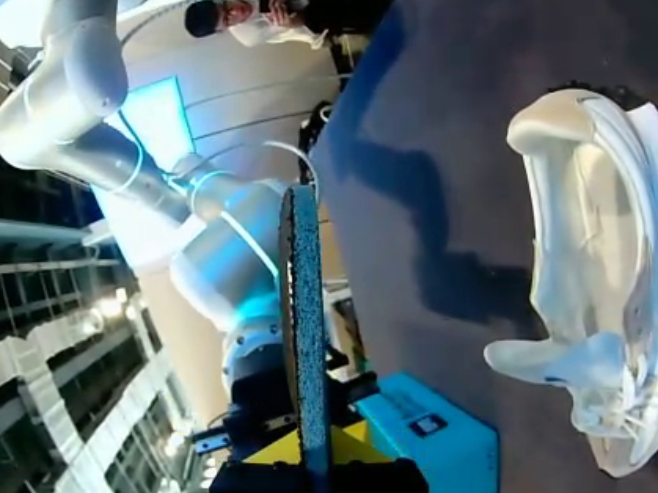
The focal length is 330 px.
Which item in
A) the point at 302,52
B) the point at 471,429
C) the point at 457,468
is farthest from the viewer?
the point at 302,52

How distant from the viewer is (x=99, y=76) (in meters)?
0.27

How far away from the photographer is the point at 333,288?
7.105ft

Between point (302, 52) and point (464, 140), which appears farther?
point (302, 52)

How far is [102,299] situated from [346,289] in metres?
5.74

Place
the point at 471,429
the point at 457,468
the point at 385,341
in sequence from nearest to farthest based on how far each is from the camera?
1. the point at 457,468
2. the point at 471,429
3. the point at 385,341

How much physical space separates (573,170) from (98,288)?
23.074 ft

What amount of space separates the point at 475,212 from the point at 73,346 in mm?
6018

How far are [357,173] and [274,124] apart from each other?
1653 millimetres

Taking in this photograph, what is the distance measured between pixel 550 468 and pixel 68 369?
19.023 feet

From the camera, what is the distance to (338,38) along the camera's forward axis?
2255 mm

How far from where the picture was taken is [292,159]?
2231 millimetres

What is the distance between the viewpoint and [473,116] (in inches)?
12.95

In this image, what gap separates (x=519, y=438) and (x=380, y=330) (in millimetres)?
519

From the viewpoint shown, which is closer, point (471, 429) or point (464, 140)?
point (464, 140)

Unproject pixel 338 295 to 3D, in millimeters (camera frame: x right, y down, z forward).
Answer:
(58, 304, 2031)

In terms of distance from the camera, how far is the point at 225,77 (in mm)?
2015

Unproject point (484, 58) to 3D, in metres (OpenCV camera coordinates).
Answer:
(0.158, -0.201, 0.278)

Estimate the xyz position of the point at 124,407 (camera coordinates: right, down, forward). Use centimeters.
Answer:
(-369.2, 273.9, 461.4)

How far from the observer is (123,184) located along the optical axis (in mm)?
476

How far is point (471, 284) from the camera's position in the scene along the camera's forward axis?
41.7 centimetres

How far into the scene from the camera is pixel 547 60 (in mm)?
207

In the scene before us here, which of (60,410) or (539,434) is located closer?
(539,434)
